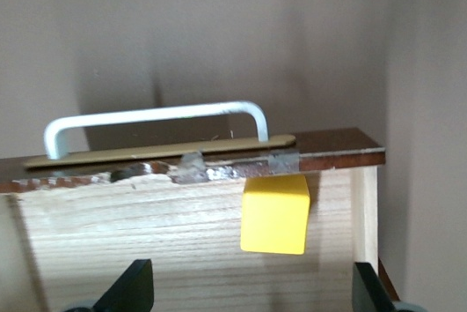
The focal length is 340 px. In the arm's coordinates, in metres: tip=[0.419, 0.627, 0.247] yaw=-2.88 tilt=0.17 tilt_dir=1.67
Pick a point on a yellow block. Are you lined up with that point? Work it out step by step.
Yellow block: at (276, 215)
Spot straight below the gripper: (265, 190)
Error right in the picture: about 0.007 m
Error up in the picture: about -0.020 m
Picture right, in the arm's axes = (cos(yaw), sin(yaw)) = (cos(-2.88), sin(-2.88)) = (-0.966, -0.259)
Picture up, in the arm's axes = (-sin(yaw), cos(yaw)) = (0.259, -0.966)
Move = error right * picture right + error up * picture up = 0.007 * (-0.966, -0.259) + (-0.020) * (0.259, -0.966) = (-0.012, 0.018) m
Target = tip + move = (0.419, 0.627) + (-0.012, 0.018) = (0.407, 0.645) m
Distance to move = sqrt((-0.012)^2 + 0.018^2) = 0.022 m
Lined up (within 0.02 m)? 0.022 >= 0.02, so no
